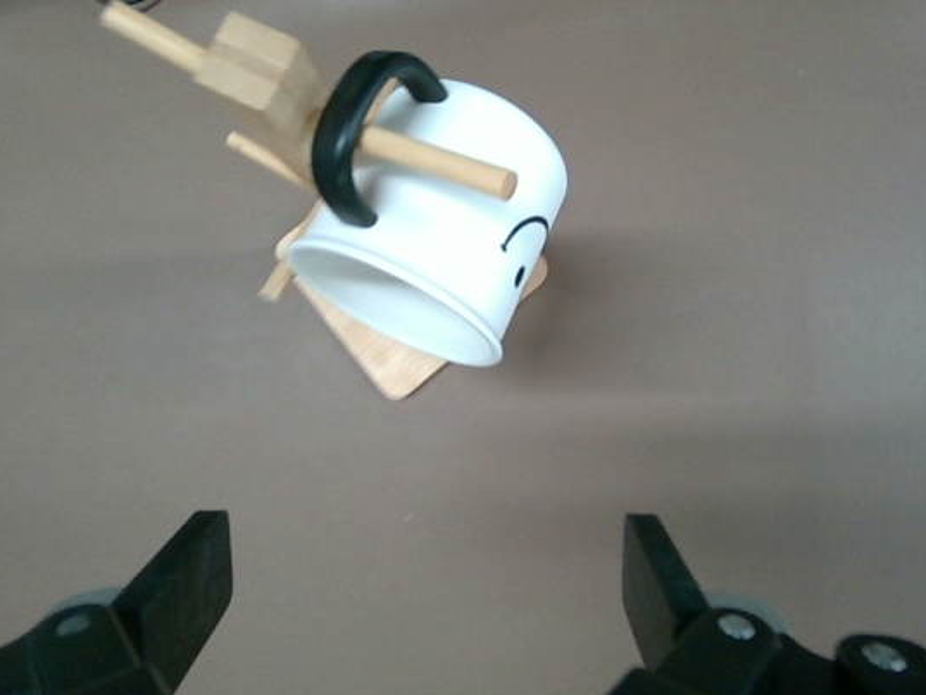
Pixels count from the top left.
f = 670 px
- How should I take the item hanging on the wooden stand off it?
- Slide its handle off the peg
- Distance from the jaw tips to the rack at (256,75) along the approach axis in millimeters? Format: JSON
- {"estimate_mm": 47}
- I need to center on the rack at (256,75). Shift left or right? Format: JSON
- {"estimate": "left"}
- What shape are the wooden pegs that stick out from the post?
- Thin, round rods
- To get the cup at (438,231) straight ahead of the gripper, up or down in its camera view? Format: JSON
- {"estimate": "up"}
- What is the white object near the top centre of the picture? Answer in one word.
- Mug
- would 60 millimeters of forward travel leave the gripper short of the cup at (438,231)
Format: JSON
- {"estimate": true}
